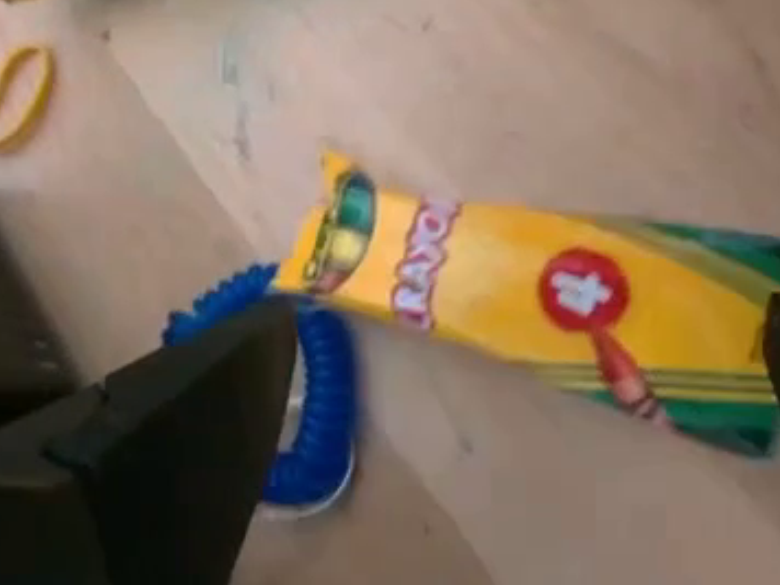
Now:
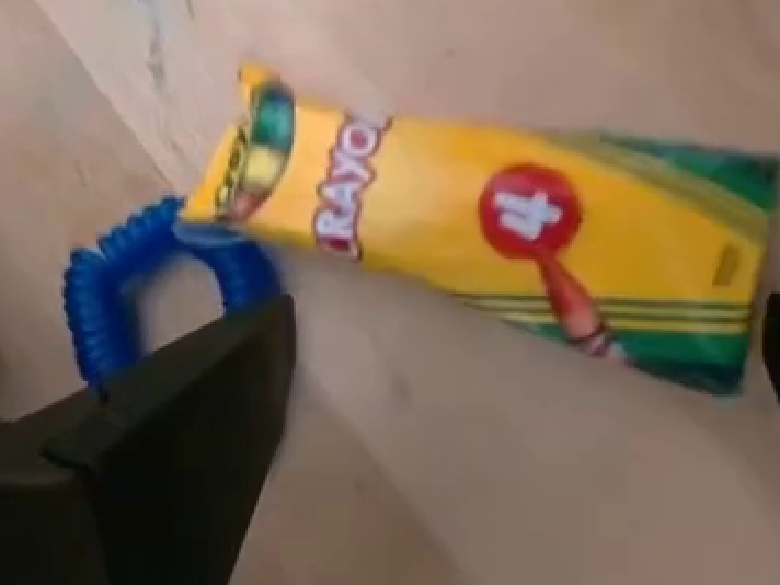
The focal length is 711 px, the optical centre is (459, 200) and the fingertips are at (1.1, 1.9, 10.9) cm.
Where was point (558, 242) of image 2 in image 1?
[609, 318]
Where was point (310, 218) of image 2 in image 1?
[389, 293]
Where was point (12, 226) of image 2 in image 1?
[113, 288]
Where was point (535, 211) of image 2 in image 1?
[588, 290]
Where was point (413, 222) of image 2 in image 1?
[479, 298]
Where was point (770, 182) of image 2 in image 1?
out of view
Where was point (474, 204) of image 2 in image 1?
[534, 283]
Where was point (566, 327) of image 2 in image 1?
[616, 393]
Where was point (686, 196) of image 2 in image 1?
[723, 278]
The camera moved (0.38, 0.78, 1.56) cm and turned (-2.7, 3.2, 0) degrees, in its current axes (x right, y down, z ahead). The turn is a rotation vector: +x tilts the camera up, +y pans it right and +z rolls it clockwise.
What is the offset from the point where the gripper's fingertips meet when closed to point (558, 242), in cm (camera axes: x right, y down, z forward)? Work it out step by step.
Same point in image 1: (609, 318)
Lens distortion: small
Corrected for the turn = (609, 318) rotated by (2.7, -3.2, 0) degrees = (567, 283)
Parallax in y = 283 − 242 = 41 px
Pixels from centre = 283 − 200 = 83 px
Depth = (focal length × move down − pixels from centre × move ahead) ÷ parallax = (711 × 0.78 − 83 × 1.56) ÷ 41 = (554.58 − 129.48) ÷ 41 = 425.1 ÷ 41 = 10.4 cm
Right of the camera = (x − centre x) × depth ÷ focal length = (558 − 459) × 10.4 ÷ 711 = 1.4 cm
Down from the camera = (y − centre y) × depth ÷ focal length = (242 − 200) × 10.4 ÷ 711 = 0.6 cm
From the fingertips = (right, down, depth) − fingertips = (1.4, 0.6, 10.4) − (1.1, 1.9, 10.9) = (0.3, -1.3, -0.5) cm
Between the fingers? maybe
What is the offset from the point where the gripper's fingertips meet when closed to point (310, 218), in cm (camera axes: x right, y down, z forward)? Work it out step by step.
Same point in image 1: (389, 293)
Lens distortion: small
Corrected for the turn = (389, 293) rotated by (2.7, -3.2, 0) degrees = (349, 260)
Parallax in y = 260 − 218 = 42 px
Pixels from centre = 260 − 200 = 60 px
Depth = (focal length × move down − pixels from centre × move ahead) ÷ parallax = (711 × 0.78 − 60 × 1.56) ÷ 42 = (554.58 − 93.6) ÷ 42 = 460.98 ÷ 42 = 11.0 cm
Right of the camera = (x − centre x) × depth ÷ focal length = (310 − 459) × 11.0 ÷ 711 = -2.3 cm
Down from the camera = (y − centre y) × depth ÷ focal length = (218 − 200) × 11.0 ÷ 711 = 0.3 cm
From the fingertips = (right, down, depth) − fingertips = (-2.3, 0.3, 11.0) − (1.1, 1.9, 10.9) = (-3.4, -1.6, 0.1) cm
Between the fingers? maybe
